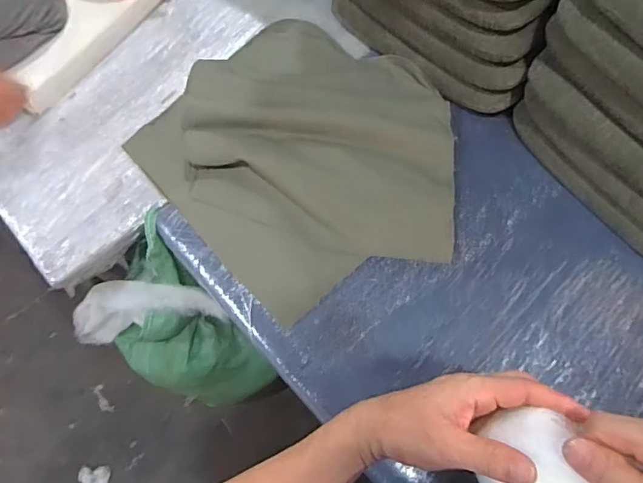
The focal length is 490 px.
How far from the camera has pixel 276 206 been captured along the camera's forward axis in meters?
0.85

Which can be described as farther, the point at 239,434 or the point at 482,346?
the point at 239,434

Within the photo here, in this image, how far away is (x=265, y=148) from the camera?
86.5 cm

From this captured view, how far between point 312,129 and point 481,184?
32.5 centimetres

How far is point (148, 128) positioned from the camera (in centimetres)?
93.3

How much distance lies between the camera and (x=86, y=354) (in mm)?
1524

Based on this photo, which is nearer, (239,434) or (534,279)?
(534,279)

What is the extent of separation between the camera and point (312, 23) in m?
1.02

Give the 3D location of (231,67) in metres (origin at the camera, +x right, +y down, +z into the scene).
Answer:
(-0.175, -0.338, 0.942)

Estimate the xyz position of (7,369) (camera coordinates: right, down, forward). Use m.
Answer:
(-0.962, 0.391, 1.489)

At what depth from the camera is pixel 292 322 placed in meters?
0.81

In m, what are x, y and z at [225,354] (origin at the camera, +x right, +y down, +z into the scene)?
(-0.224, 0.265, 1.137)

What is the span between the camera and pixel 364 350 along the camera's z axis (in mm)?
796

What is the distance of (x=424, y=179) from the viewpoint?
0.86m

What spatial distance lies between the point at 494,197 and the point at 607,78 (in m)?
0.27

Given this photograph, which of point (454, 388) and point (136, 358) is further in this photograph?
point (136, 358)

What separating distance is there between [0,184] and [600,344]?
110.7 centimetres

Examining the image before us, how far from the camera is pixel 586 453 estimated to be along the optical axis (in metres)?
0.32

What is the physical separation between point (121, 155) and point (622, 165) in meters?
0.86

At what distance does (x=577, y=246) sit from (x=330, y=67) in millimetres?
577

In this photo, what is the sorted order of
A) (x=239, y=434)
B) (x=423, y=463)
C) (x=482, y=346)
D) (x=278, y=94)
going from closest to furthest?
(x=423, y=463) → (x=482, y=346) → (x=278, y=94) → (x=239, y=434)

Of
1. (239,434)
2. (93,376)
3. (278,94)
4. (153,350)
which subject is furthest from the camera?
(93,376)

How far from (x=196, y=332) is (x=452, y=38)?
784 mm
